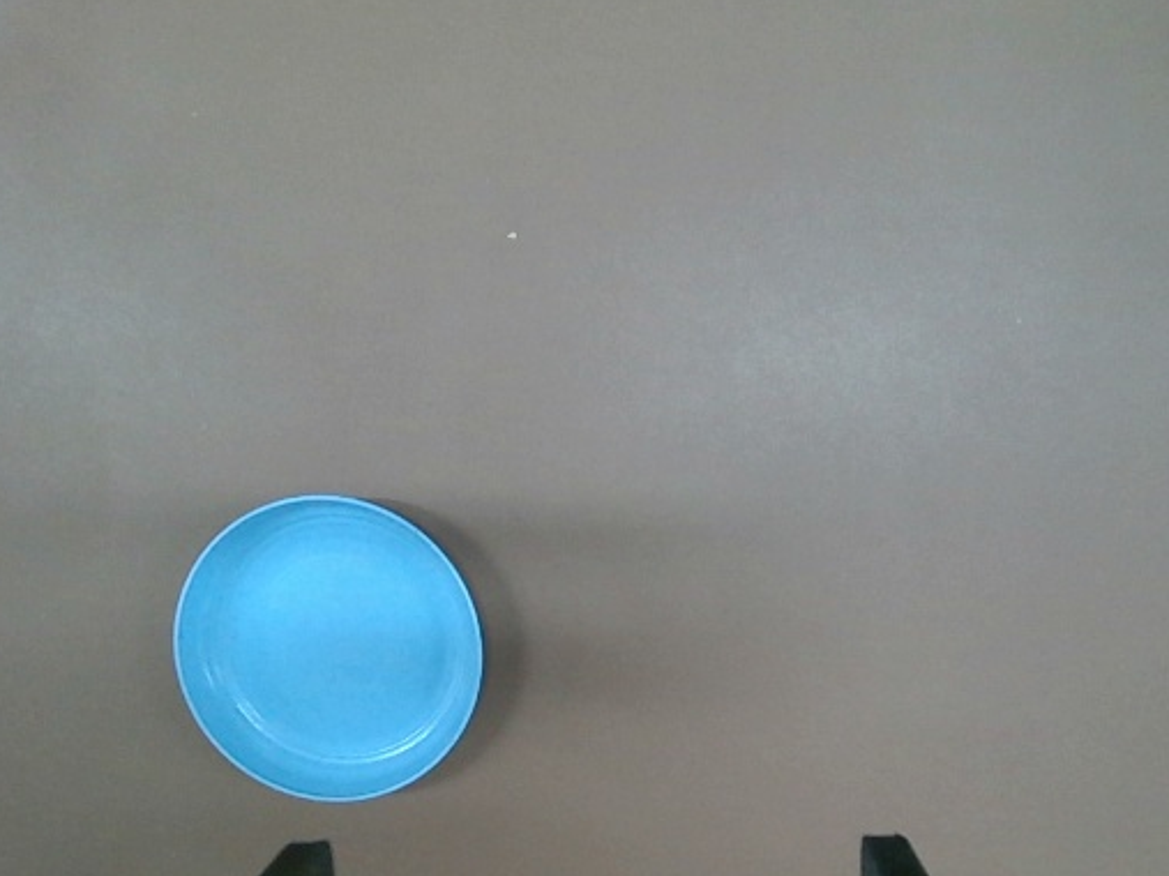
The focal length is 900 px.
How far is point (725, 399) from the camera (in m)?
0.552
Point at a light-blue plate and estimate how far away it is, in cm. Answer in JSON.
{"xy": [326, 623], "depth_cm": 57.2}
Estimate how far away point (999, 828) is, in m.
0.579
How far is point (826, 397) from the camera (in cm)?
54.9
